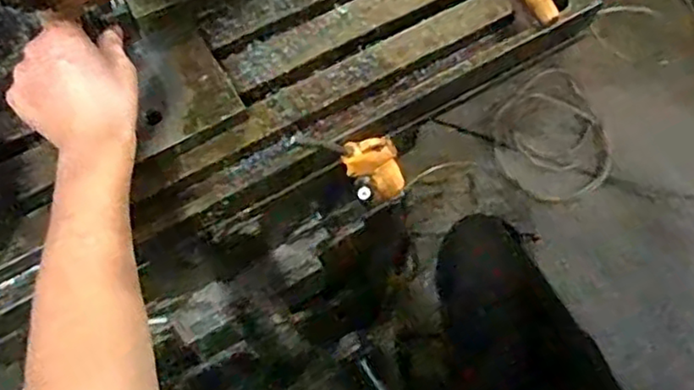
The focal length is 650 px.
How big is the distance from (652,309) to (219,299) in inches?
42.66

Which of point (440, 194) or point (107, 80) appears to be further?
point (440, 194)

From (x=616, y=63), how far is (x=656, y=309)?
24.28 inches

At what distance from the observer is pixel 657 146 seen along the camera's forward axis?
5.223 feet

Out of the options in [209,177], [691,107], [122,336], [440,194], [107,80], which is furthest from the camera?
[691,107]

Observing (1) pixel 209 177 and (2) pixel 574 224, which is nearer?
(1) pixel 209 177

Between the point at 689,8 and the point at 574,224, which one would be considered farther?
the point at 689,8

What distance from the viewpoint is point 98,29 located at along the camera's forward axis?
489 millimetres

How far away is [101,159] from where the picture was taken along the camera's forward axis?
42.0cm

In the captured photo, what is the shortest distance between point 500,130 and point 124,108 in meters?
1.14

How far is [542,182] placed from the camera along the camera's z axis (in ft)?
4.80

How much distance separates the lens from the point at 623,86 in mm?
1607

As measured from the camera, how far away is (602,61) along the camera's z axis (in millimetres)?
1613

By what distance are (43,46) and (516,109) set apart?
3.958ft

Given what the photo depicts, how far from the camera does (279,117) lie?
52.0cm

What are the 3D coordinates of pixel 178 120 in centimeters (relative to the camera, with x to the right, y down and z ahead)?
(-12.9, -5.7, 49.6)

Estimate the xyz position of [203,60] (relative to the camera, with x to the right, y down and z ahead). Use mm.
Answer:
(-115, -109, 520)

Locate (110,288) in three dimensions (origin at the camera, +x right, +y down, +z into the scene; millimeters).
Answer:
(-127, 50, 355)

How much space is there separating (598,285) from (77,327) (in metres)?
1.27

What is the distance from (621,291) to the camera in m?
1.40

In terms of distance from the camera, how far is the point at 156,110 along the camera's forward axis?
1.630 ft

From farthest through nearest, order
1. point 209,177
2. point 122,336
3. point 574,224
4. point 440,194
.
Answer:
point 574,224
point 440,194
point 209,177
point 122,336

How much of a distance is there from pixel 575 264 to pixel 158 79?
3.725ft
